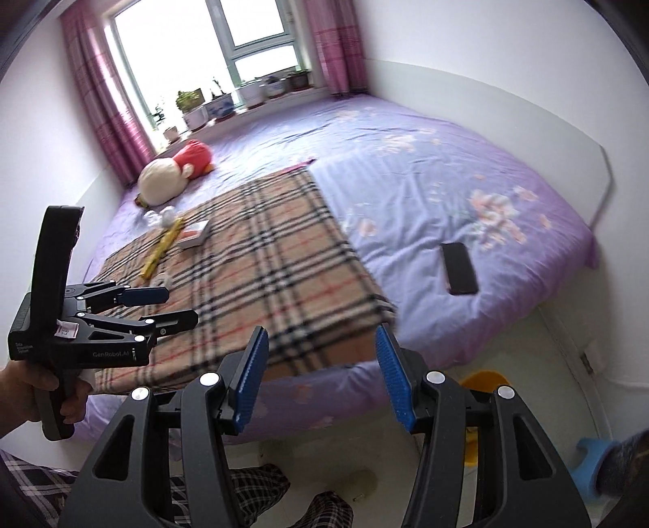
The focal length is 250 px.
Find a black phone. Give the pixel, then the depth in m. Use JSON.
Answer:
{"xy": [458, 268], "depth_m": 0.534}

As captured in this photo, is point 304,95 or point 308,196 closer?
point 308,196

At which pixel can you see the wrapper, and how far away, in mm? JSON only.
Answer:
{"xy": [162, 246], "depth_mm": 396}

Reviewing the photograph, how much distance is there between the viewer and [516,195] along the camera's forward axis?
62.5 cm

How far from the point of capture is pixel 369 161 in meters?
0.952

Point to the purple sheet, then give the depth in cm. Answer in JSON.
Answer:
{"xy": [426, 195], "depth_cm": 74.0}

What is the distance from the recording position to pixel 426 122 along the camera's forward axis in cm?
108.4

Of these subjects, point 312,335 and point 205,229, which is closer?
point 312,335

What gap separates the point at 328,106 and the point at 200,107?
990 mm

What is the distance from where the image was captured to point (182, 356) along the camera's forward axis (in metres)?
0.243

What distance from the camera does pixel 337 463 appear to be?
0.678 metres

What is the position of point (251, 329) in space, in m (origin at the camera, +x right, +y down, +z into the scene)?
(-0.076, 0.065, 0.249)

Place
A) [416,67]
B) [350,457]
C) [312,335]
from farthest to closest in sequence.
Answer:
[416,67] > [350,457] > [312,335]

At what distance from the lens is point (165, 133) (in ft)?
4.902

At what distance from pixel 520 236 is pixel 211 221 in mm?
762

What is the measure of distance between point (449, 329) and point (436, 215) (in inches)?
14.43

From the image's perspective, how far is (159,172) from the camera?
42.31 inches

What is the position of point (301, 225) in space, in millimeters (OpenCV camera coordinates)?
(-30, -58, 344)

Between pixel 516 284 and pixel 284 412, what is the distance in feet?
1.939

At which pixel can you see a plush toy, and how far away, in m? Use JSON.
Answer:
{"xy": [175, 171], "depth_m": 1.134}

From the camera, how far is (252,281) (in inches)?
11.65
